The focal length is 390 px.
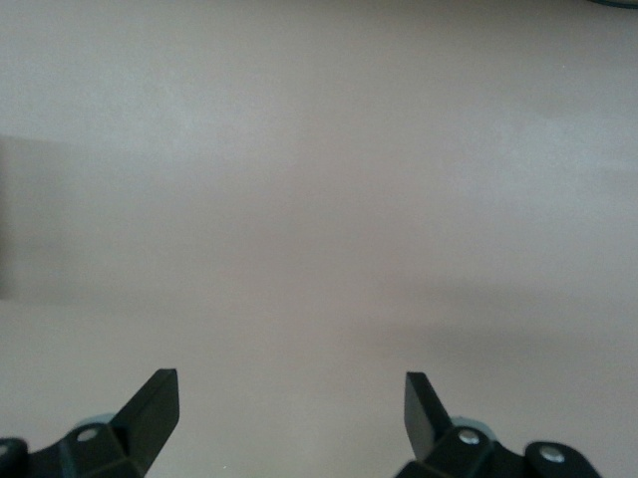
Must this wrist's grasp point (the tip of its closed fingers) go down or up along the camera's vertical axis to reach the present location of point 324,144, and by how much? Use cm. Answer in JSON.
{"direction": "up", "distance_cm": 20.0}

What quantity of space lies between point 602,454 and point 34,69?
42.27 inches

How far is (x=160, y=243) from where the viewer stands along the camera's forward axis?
0.595 m

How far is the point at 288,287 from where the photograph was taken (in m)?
0.601

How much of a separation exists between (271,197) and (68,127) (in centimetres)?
32.2

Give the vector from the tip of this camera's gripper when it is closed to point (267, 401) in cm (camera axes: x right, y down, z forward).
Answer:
(-7.8, 20.5, 46.7)

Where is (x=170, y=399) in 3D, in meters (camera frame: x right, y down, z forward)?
(-0.057, 0.060, 0.145)

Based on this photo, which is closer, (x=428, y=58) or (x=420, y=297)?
(x=428, y=58)

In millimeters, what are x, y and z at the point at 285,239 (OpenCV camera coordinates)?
(-55, -2, 589)

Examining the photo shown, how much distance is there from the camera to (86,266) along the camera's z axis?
60.3 cm

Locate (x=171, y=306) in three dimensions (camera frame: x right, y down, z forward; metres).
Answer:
(-0.237, 0.104, 0.609)

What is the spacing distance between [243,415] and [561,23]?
761 millimetres

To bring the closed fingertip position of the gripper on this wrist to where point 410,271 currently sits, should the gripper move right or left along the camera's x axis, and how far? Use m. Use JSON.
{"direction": "right", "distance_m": 0.147}

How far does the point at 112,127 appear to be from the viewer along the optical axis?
1.870 feet

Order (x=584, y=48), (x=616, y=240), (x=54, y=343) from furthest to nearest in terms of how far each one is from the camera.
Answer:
(x=54, y=343) → (x=616, y=240) → (x=584, y=48)

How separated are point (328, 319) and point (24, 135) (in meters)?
0.538

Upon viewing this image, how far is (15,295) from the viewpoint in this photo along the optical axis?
2.010 feet

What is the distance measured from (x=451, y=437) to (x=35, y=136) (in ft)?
2.277

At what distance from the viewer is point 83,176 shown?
1.910 feet

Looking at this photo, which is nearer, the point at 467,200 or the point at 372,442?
the point at 467,200

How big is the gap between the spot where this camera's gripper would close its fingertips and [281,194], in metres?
0.438

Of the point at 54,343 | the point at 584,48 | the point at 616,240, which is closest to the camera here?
the point at 584,48

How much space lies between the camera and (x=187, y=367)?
62.5cm

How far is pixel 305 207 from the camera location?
0.581m

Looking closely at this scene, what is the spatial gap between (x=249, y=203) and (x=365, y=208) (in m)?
0.174

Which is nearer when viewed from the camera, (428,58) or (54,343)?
(428,58)

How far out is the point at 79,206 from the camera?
1.933 ft
